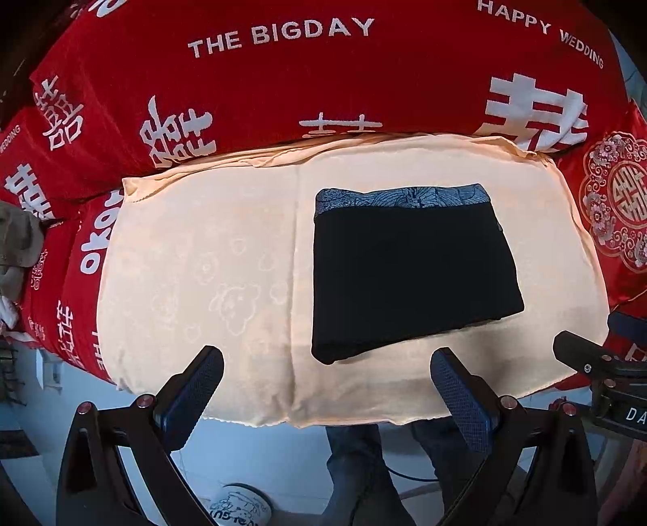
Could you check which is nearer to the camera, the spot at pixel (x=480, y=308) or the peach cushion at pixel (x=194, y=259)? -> The spot at pixel (x=480, y=308).
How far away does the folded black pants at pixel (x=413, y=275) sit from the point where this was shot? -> 292 mm.
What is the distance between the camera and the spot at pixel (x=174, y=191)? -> 458 mm.
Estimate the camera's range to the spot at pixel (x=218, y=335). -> 370 mm.
